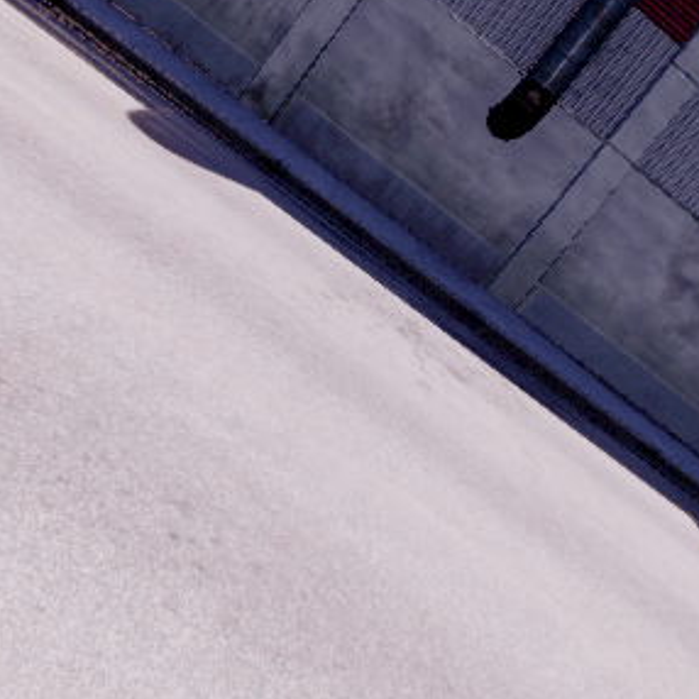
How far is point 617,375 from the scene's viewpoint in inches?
833

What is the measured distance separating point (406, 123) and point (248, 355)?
45.1ft

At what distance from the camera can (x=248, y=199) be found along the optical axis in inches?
478

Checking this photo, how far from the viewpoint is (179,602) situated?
13.3 feet

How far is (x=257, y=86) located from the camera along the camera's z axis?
19.0 meters

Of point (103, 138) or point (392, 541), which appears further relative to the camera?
point (103, 138)

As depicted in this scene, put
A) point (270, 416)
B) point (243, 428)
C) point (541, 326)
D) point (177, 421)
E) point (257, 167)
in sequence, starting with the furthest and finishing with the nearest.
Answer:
point (541, 326), point (257, 167), point (270, 416), point (243, 428), point (177, 421)

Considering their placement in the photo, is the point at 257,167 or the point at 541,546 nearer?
the point at 541,546

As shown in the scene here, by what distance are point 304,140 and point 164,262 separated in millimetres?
12818

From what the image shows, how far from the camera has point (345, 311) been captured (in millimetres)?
10489

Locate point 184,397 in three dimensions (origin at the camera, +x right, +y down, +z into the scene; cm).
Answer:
(-115, 30, 573)

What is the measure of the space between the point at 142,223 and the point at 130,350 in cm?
273

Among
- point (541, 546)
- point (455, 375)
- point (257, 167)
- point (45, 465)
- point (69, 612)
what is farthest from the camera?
point (257, 167)

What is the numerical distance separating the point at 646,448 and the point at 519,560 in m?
10.6

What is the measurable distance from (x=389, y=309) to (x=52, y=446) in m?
8.37

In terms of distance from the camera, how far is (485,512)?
7788 mm

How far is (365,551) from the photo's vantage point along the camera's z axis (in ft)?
18.5

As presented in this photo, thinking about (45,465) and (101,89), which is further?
(101,89)

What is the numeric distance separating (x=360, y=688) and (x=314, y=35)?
17.1 meters

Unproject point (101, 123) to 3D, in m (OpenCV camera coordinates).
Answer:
(-3.20, -2.99, 10.17)

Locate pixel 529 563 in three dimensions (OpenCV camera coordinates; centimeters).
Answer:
(170, 194, 745)

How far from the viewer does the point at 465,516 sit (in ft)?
24.1

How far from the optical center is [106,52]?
1432 cm
